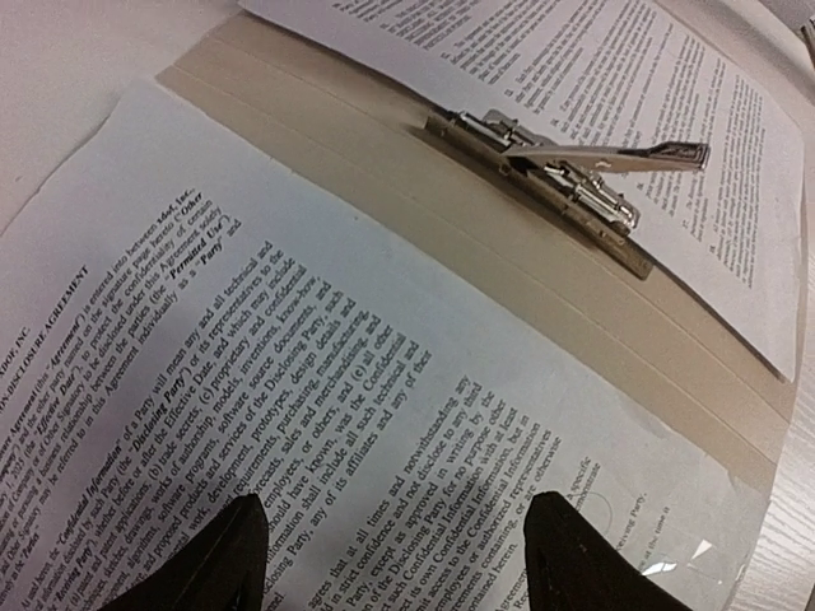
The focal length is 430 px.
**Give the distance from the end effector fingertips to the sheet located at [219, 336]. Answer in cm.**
Approx. 6.8 centimeters.

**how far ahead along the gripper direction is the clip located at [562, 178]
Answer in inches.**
Approx. 3.2 inches.

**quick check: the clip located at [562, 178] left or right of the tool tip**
Right.

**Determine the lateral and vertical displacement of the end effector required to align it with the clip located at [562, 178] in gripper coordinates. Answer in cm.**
5.8 centimeters right, 6.5 centimeters up.

